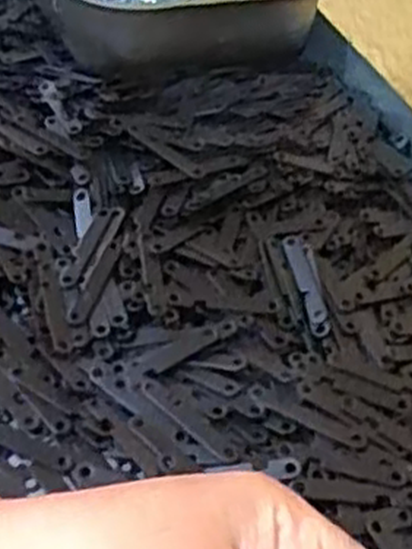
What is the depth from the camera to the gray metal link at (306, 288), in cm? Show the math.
Opposite edges: (290, 236), (325, 338)
Physical size across the view: about 5.1 cm
Size in pixels = sqrt((325 - 290)^2 + (338 - 236)^2) = 108 px
Focal length: about 900 px
Depth = focal length * physical size / size in pixels = 900 * 5.1 / 108 = 42.5 cm
